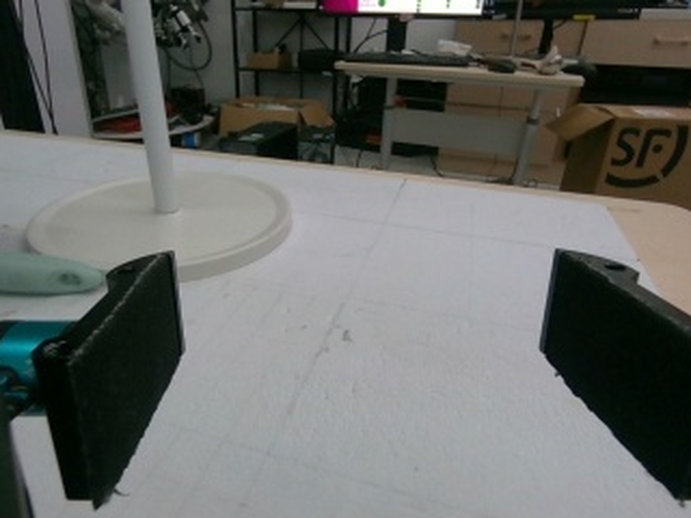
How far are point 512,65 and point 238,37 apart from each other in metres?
2.269

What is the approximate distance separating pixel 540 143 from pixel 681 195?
3.232 ft

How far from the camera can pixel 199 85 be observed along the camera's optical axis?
3313mm

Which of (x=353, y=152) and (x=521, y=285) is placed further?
(x=353, y=152)

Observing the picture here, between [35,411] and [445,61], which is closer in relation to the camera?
[35,411]

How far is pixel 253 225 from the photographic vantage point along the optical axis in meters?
0.363

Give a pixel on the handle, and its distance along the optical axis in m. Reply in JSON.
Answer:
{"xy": [5, 270], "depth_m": 0.271}

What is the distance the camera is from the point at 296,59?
312.6 cm

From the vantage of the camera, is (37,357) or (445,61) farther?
(445,61)

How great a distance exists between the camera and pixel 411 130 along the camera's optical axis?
1.982 m

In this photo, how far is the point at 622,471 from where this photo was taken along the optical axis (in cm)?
19.4

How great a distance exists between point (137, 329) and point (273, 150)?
6.070 ft

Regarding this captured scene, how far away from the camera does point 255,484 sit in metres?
0.177

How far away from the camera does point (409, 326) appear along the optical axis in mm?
275

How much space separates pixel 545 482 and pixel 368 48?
3.245 metres

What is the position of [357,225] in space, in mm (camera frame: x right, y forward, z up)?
(9, 399, 28)

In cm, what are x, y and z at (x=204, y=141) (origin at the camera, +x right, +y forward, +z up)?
(-82.0, 266.4, 68.2)

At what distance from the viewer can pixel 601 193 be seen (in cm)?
161.5
